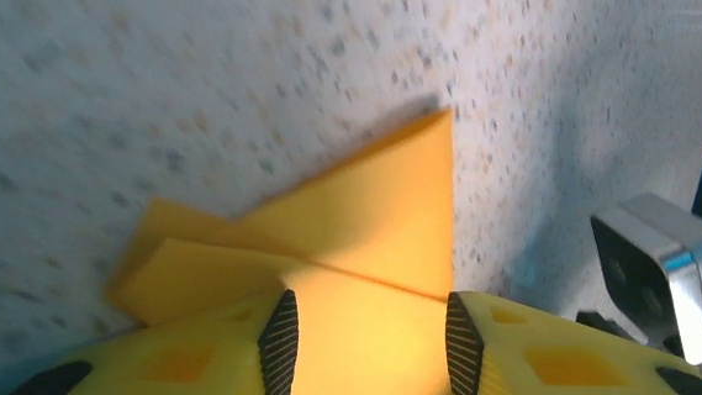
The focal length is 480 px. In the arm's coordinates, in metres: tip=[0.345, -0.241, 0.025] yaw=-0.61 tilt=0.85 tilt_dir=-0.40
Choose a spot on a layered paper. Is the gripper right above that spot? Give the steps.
Layered paper: at (376, 212)
Where the gripper would land: (322, 285)
Gap right in the picture ≈ 0.016 m
Gap up in the picture ≈ 0.011 m
Picture right, in the arm's axes = (cos(yaw), sin(yaw)) = (cos(-0.61), sin(-0.61)) = (0.820, -0.573)
Picture up, in the arm's axes = (-sin(yaw), cos(yaw)) = (0.573, 0.820)
Move = gap right * picture right + gap up * picture up = 0.016 * (0.820, -0.573) + 0.011 * (0.573, 0.820) = (0.019, 0.000) m
Target = tip + move = (0.345, -0.241) + (0.019, 0.000) = (0.364, -0.241) m
Distance to move = sqrt(0.019^2 + 0.000^2) = 0.019 m
Lined up (within 0.02 m)? 0.019 < 0.02, so yes
